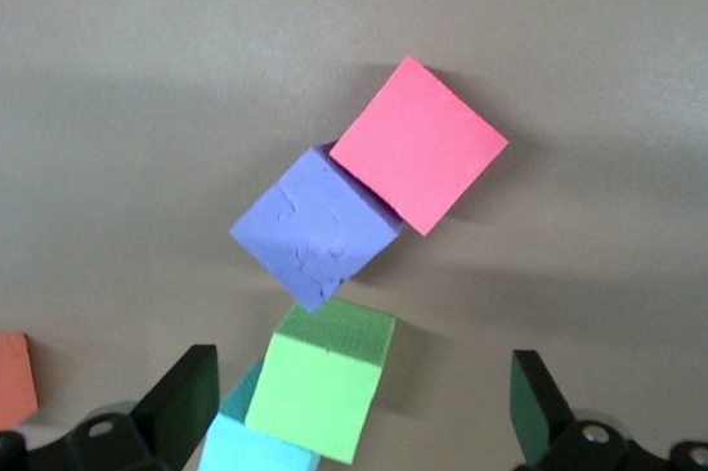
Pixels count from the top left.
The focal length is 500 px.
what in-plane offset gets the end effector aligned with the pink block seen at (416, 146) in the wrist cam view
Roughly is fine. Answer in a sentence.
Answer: Jog 0.02 m to the right and 0.07 m up.
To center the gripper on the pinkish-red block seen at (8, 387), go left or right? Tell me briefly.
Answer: Left, judging by the image.
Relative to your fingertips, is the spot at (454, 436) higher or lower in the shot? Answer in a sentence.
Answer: The spot at (454, 436) is lower in the shot.
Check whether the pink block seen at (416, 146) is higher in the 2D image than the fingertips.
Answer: Yes.
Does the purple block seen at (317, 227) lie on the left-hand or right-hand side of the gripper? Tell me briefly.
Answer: Easy: left.
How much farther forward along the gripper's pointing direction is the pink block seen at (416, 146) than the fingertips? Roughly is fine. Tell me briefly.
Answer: Approximately 0.07 m.
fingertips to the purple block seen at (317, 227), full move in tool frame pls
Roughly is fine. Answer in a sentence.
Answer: In the gripper's own frame, the offset from the fingertips to the purple block seen at (317, 227) is 0.03 m to the left, 0.04 m up and 0.08 m forward.
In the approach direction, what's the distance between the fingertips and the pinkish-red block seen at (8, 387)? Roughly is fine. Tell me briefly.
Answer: 0.16 m ahead.
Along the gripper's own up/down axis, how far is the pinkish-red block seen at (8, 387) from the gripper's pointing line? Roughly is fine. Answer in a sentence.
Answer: Go 0.09 m down.
